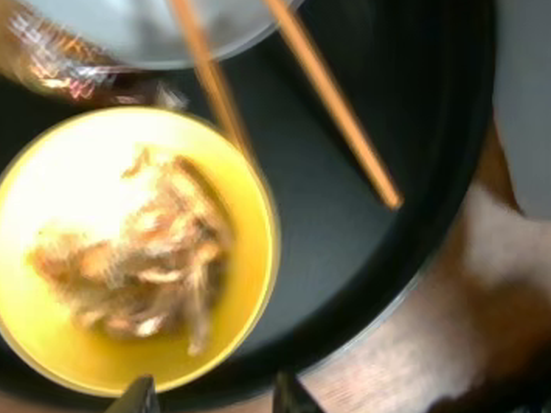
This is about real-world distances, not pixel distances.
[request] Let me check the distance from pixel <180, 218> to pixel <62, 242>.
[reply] Roughly 5.6 centimeters.
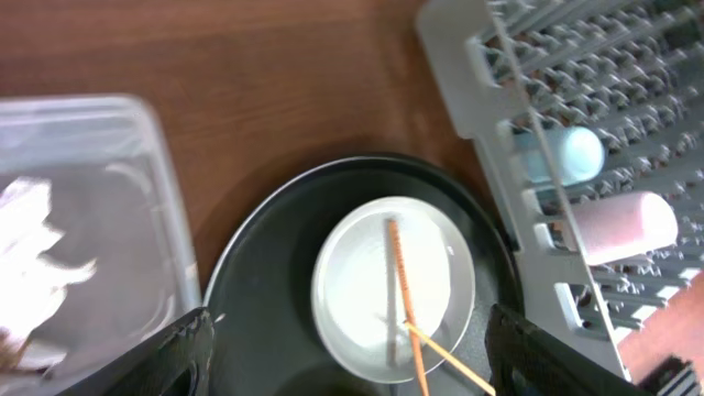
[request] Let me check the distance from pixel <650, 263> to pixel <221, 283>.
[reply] Roughly 58.4 centimeters.
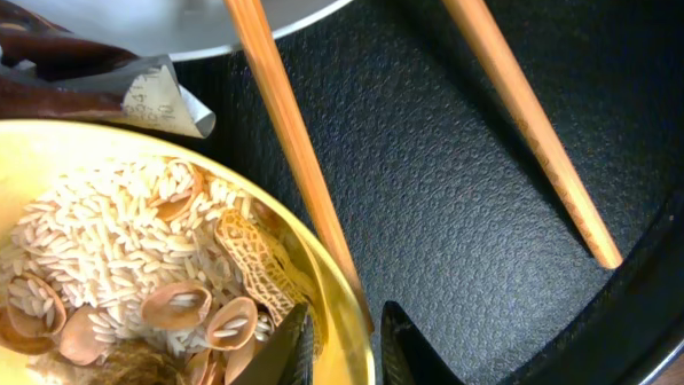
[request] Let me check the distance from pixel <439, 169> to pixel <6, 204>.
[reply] Roughly 12.3 centimeters.
